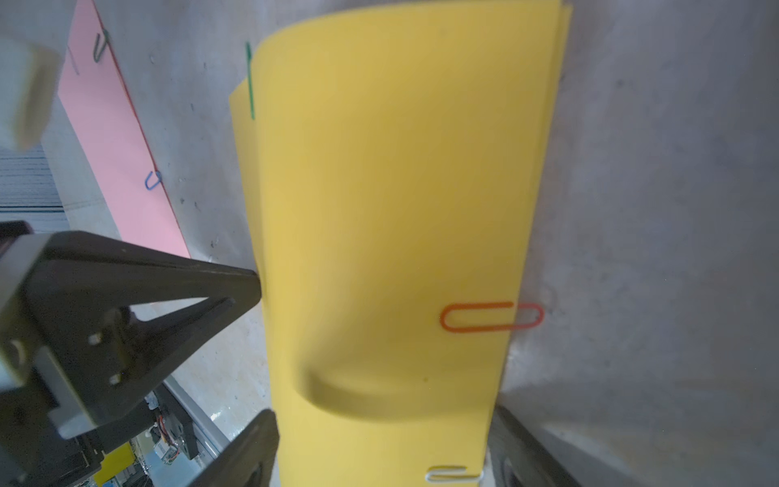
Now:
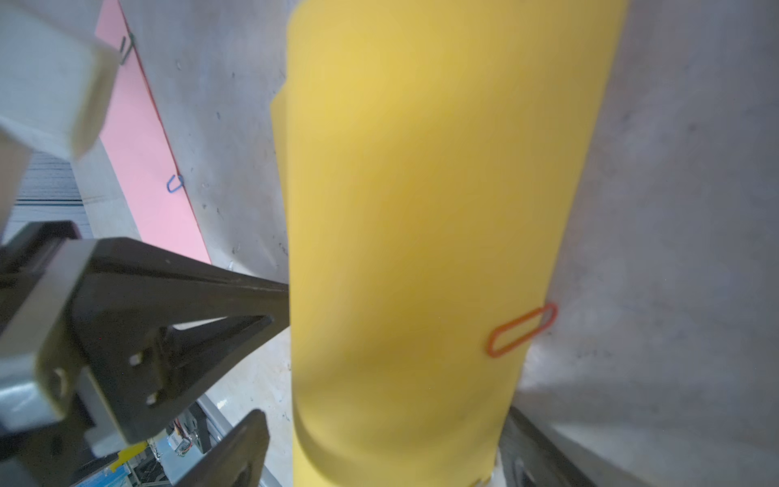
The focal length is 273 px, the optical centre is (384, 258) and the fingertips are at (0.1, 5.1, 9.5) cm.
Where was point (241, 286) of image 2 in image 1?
[199, 270]
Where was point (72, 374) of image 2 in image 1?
[30, 348]
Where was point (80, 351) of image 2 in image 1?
[38, 332]
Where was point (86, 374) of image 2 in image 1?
[46, 353]
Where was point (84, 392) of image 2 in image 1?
[45, 372]
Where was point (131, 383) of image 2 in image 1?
[93, 363]
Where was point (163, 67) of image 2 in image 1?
[137, 62]
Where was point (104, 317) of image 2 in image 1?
[59, 296]
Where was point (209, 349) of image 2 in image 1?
[173, 334]
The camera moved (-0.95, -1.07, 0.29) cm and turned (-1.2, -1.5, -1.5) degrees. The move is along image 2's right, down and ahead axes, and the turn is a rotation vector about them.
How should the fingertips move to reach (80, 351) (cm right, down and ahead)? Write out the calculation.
In image 1: (38, 332)
Lens distortion: small
Corrected for the turn = (38, 332) rotated by (1.2, 1.5, 1.5) degrees = (56, 315)
Parallax in y = 315 − 351 = -36 px
Pixels from centre = 315 − 258 = 57 px
Depth = (focal length × move down − pixels from centre × move ahead) ÷ parallax = (273 × (-1.07) − 57 × 0.29) ÷ (-36) = (-292.11 − 16.53) ÷ (-36) = -308.64 ÷ (-36) = 8.6 cm
Right of the camera ≈ -9.6 cm
Down from the camera ≈ 2.7 cm
Offset = (right, down, depth) − fingertips = (-9.6, 2.7, 8.6) − (0.1, 5.1, 9.5) = (-9.7, -2.4, -0.9) cm
Between the fingers? no
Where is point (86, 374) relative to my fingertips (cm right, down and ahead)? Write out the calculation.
In image 1: (46, 353)
Lens distortion: small
Corrected for the turn = (46, 353) rotated by (1.2, 1.5, 1.5) degrees = (63, 335)
Parallax in y = 335 − 374 = -39 px
Pixels from centre = 335 − 258 = 77 px
Depth = (focal length × move down − pixels from centre × move ahead) ÷ parallax = (273 × (-1.07) − 77 × 0.29) ÷ (-39) = (-292.11 − 22.33) ÷ (-39) = -314.44 ÷ (-39) = 8.1 cm
Right of the camera ≈ -8.9 cm
Down from the camera ≈ 3.2 cm
Offset = (right, down, depth) − fingertips = (-8.9, 3.2, 8.1) − (0.1, 5.1, 9.5) = (-9.0, -1.9, -1.4) cm
Between the fingers? no
